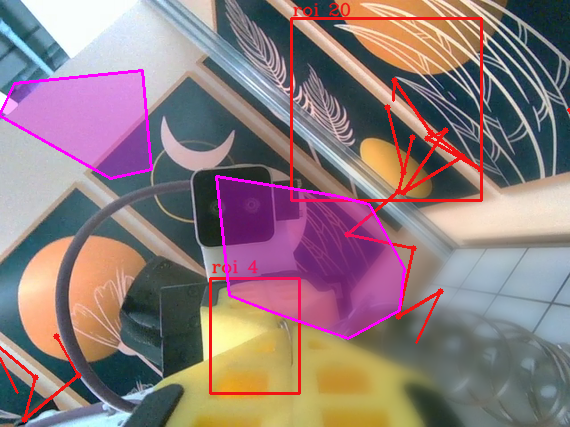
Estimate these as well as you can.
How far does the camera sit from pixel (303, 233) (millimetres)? 811 mm.
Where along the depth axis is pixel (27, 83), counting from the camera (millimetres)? 2331 mm.
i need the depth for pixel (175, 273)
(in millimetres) 264 mm.
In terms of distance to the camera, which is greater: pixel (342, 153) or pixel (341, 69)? Pixel (342, 153).
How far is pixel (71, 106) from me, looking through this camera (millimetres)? 759 mm.
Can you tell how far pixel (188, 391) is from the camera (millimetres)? 62 mm.
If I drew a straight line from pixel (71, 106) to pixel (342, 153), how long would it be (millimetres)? 607 mm.
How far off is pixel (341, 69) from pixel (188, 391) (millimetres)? 612 mm.
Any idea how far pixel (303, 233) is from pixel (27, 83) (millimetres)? 2511 mm.
